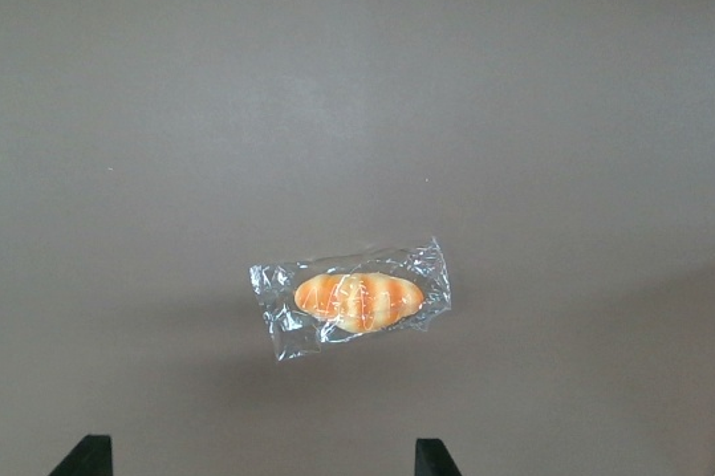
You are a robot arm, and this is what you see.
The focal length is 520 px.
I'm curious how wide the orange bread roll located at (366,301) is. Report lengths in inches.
2.6 in

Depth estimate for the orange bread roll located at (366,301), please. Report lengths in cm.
52.7 cm

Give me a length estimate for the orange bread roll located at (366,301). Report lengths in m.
0.134 m

